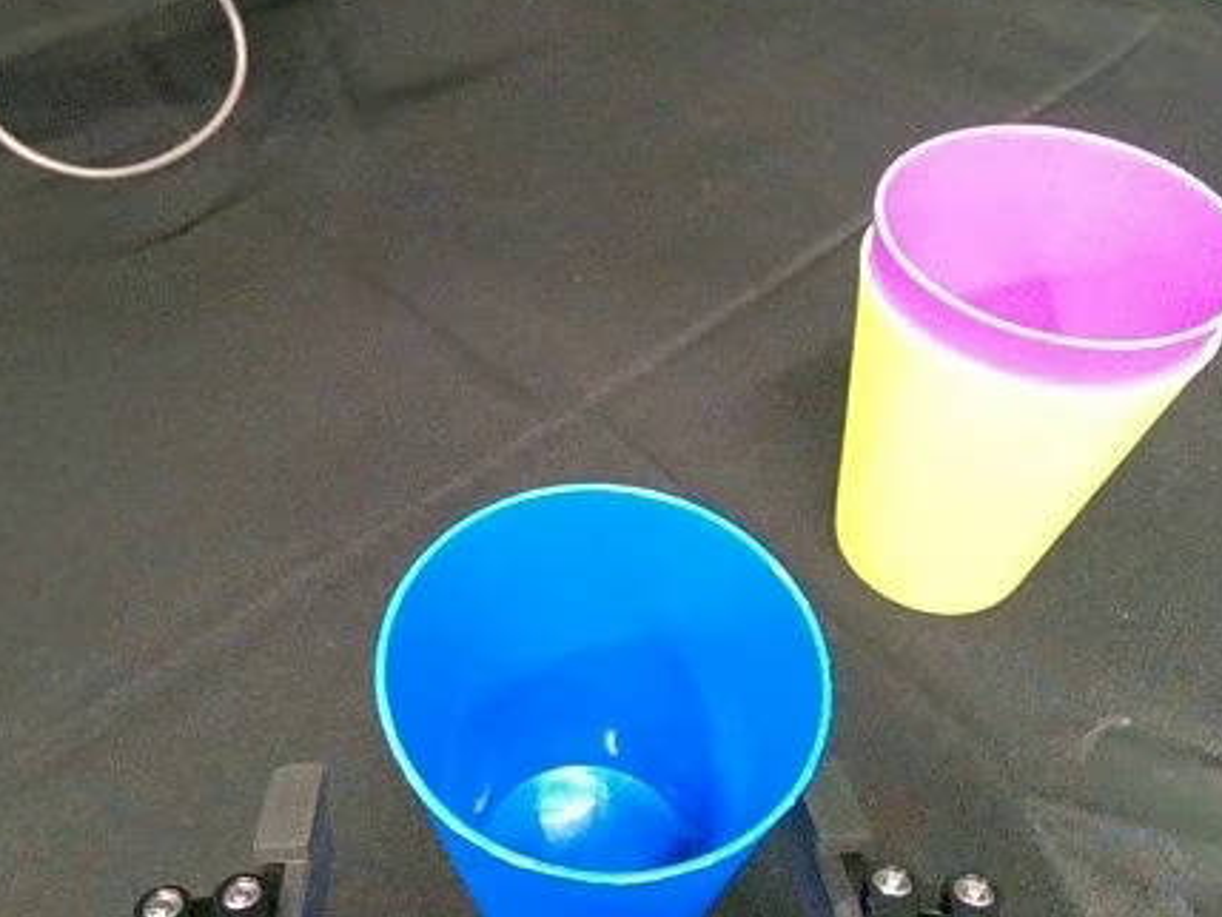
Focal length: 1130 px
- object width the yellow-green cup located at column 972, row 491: 6.3 cm
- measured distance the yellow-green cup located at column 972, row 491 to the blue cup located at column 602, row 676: 8.0 cm
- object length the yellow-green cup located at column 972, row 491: 9.8 cm
